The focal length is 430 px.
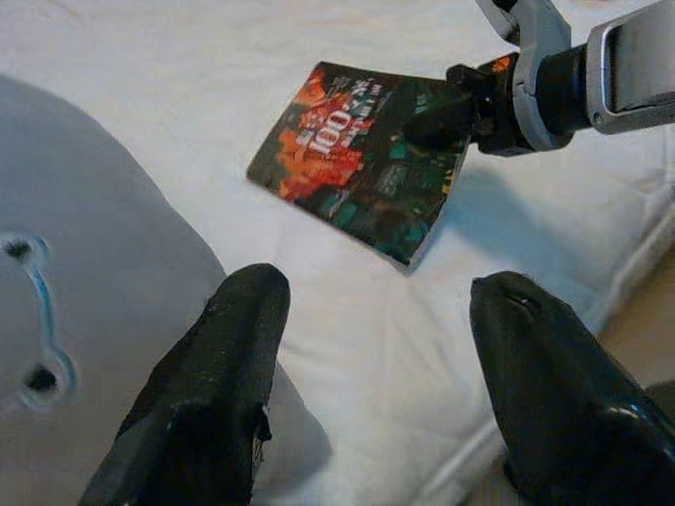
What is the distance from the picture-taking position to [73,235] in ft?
0.491

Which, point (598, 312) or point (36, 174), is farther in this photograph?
point (598, 312)

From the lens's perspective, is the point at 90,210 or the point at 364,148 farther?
the point at 364,148

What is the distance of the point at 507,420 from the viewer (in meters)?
0.080

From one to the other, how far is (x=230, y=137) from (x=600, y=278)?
0.390 metres

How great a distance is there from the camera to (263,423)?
8.0 centimetres

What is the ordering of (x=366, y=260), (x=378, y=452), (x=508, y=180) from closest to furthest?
1. (x=378, y=452)
2. (x=366, y=260)
3. (x=508, y=180)

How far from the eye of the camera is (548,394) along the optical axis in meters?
0.067

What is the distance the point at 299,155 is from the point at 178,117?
0.596 feet

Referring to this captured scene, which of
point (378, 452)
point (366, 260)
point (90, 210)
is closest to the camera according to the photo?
point (90, 210)

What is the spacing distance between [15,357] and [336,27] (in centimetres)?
63.2

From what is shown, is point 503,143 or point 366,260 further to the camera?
point 366,260

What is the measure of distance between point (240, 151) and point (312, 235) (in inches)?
5.80

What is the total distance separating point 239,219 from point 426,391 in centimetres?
21.1

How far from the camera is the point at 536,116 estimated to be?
25.3cm

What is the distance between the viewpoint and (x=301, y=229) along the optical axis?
1.190 feet

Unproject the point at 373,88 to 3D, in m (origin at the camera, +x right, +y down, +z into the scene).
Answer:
(0.030, -0.152, 0.391)

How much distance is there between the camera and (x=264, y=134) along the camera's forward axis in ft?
1.502

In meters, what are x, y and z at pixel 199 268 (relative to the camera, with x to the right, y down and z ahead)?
(-0.065, 0.007, 0.195)

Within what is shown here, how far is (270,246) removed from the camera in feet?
1.157

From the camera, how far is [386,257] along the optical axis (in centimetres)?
34.1

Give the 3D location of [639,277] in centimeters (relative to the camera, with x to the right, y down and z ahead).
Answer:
(30.7, 2.5, 43.6)

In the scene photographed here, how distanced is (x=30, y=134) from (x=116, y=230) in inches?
2.90
